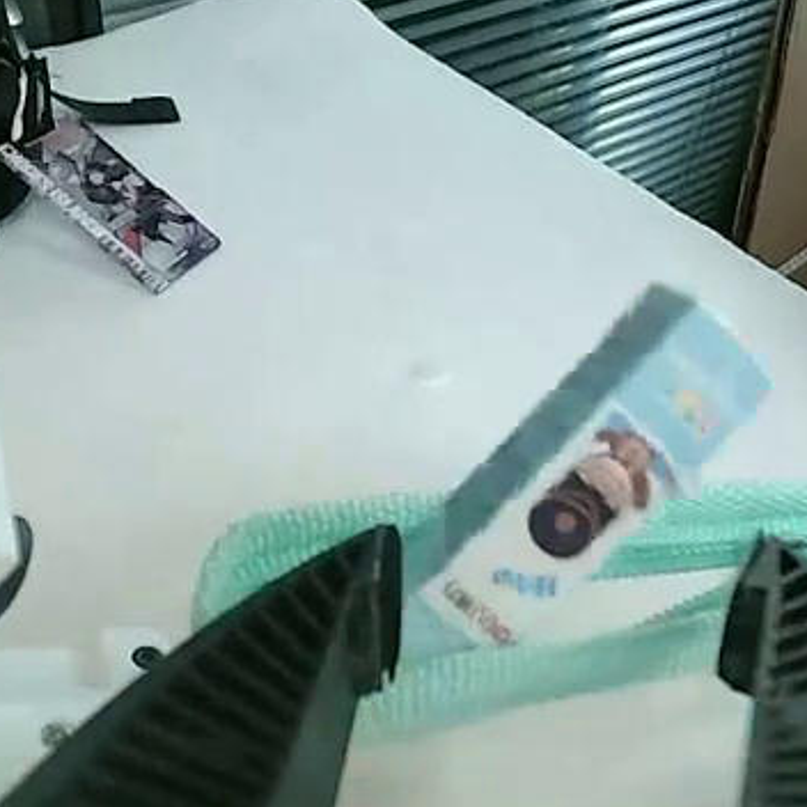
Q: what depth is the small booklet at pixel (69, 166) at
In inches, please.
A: 19.8 inches.
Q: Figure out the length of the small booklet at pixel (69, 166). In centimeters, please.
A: 9.6 centimeters.
